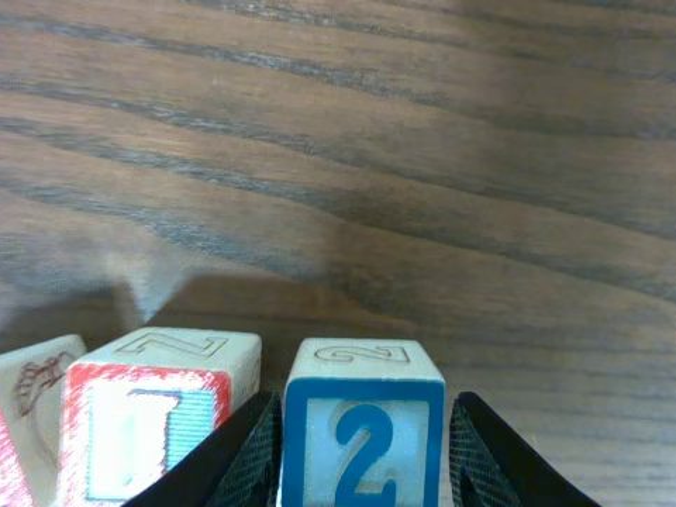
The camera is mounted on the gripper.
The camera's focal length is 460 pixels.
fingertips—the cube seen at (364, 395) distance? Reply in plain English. Measured from the fingertips, the cube seen at (364, 395) is 15 millimetres away.
